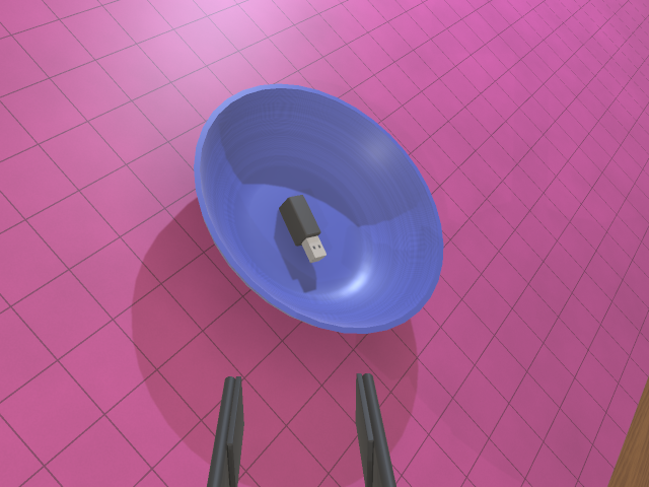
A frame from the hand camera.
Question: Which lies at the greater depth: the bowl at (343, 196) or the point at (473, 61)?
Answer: the point at (473, 61)

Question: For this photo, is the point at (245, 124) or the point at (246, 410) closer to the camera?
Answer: the point at (246, 410)

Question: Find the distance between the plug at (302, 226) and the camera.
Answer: 343 millimetres

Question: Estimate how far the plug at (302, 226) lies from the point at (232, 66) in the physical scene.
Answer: 122 millimetres

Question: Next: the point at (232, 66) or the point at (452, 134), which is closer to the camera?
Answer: the point at (232, 66)

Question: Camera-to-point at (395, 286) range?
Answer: 354 millimetres

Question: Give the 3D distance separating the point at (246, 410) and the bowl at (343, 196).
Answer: 145 millimetres

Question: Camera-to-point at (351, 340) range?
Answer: 346 millimetres

